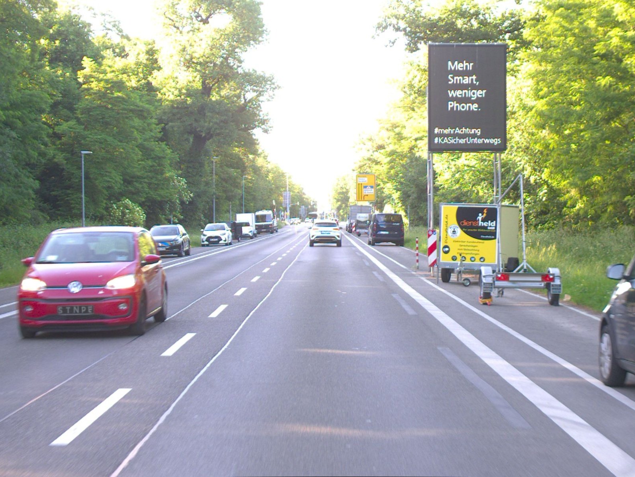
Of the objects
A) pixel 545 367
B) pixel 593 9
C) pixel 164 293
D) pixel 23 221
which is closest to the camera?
pixel 545 367

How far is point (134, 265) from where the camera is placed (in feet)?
60.6

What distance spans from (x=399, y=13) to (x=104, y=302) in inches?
1540

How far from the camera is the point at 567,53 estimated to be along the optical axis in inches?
1766

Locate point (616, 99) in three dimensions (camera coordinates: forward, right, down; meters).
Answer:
(39.66, 8.75, -4.02)

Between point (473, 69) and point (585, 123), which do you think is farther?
point (585, 123)

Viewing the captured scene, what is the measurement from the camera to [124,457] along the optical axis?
864 centimetres

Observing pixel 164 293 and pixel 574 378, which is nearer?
pixel 574 378

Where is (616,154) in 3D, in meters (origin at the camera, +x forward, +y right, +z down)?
(45.90, 10.14, -2.81)

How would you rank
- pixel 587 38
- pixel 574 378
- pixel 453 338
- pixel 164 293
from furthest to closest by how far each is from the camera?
1. pixel 587 38
2. pixel 164 293
3. pixel 453 338
4. pixel 574 378

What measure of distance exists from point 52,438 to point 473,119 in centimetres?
3076

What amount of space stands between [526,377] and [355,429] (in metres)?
4.01

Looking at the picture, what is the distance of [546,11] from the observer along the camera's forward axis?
180ft

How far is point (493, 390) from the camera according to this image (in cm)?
1224

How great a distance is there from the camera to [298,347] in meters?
16.0

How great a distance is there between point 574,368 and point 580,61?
1210 inches

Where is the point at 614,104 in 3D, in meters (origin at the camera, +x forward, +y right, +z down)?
(39.73, 8.72, -3.88)

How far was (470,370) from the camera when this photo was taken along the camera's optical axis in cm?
1376

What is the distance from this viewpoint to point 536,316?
73.2 feet

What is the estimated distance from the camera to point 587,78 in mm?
41547

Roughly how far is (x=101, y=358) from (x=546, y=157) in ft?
159

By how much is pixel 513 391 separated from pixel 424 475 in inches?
166
